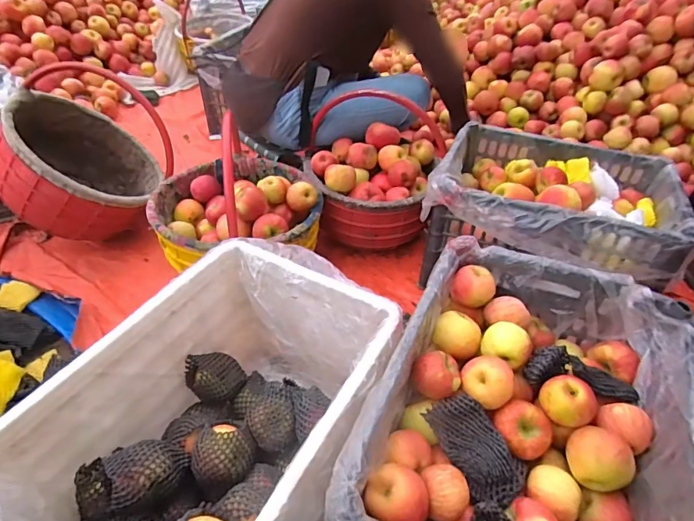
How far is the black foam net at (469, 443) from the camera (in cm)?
57.6
